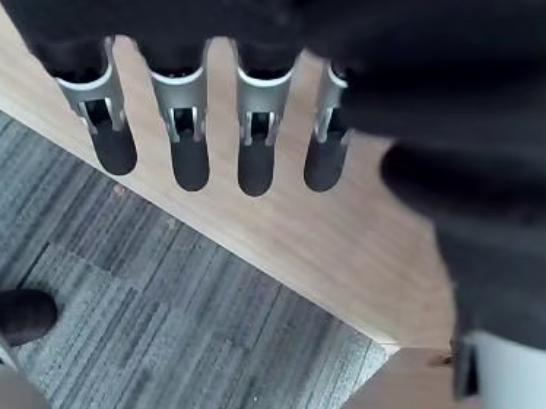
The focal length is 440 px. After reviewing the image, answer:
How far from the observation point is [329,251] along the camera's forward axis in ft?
2.167

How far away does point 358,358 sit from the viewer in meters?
0.708

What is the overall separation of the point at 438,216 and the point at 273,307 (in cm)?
63.5

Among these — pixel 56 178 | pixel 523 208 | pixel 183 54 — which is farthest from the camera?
pixel 56 178

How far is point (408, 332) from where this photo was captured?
68.9cm

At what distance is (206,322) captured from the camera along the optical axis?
616 millimetres

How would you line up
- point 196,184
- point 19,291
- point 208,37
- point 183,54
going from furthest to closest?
point 19,291
point 196,184
point 183,54
point 208,37

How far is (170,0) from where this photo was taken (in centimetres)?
6.5

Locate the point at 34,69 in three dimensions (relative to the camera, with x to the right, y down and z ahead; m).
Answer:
(-0.287, -0.161, 0.541)

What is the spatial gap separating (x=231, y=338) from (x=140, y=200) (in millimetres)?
238

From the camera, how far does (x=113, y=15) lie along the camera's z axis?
0.226 ft

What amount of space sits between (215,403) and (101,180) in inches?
13.82

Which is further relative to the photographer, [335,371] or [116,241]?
[335,371]

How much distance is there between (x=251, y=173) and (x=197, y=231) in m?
0.492

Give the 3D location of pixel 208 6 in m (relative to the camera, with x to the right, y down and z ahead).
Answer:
(-0.009, -0.027, 0.065)

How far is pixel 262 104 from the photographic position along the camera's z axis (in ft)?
0.462

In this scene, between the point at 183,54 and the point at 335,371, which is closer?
the point at 183,54

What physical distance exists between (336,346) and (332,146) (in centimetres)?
60.8

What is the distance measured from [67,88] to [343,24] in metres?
0.092

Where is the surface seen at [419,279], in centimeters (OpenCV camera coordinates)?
(23.5, 12.2, 72.2)

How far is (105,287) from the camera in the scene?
569 millimetres

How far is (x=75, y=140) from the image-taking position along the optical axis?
576mm

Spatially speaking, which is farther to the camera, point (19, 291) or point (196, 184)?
point (19, 291)
